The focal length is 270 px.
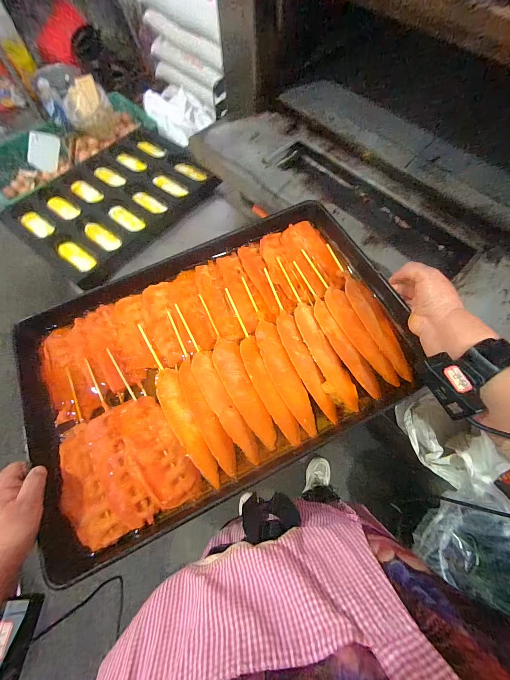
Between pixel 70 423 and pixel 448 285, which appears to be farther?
pixel 70 423

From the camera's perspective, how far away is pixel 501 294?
0.543 metres

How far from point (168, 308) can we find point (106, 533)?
1.138 ft

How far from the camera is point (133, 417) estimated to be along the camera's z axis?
1.370 feet

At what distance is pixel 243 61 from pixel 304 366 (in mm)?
863

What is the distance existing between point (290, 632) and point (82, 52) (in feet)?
9.823

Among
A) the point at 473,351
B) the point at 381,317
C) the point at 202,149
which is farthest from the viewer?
the point at 202,149

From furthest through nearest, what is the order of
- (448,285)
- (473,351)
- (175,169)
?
1. (175,169)
2. (448,285)
3. (473,351)

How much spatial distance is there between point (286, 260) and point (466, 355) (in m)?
0.330

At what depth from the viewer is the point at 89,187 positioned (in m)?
0.963

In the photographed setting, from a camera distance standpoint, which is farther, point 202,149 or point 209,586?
point 202,149

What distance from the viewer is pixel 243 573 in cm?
24.7

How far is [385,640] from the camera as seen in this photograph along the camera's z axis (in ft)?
0.561

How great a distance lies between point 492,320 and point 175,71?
2342 mm

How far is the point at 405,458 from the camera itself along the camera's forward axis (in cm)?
109.0

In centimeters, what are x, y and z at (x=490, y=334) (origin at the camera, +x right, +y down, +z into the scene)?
(26.5, -0.6, 30.4)

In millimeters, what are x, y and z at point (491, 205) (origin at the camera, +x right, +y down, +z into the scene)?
(548, -310, 630)

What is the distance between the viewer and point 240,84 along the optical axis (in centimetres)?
79.1

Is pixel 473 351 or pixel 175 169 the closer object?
pixel 473 351

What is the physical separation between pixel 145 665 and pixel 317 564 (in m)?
0.153

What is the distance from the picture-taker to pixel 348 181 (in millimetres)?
727

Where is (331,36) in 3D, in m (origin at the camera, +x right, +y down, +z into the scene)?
(0.190, -0.755, 0.690)

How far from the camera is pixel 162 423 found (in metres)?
0.415
